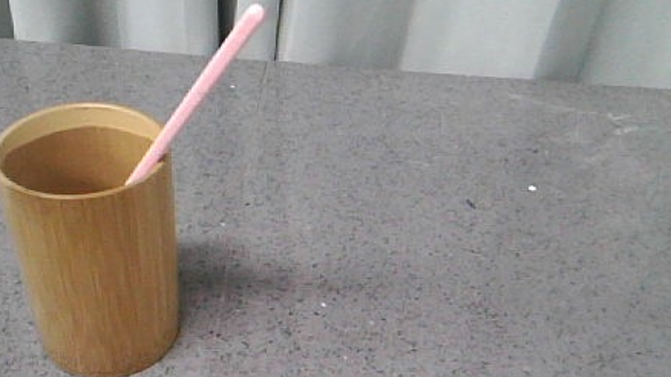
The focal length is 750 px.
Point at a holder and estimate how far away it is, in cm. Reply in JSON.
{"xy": [92, 261], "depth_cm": 35.3}
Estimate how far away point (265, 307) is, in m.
0.46
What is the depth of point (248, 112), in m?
0.63
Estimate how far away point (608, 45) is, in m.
0.71
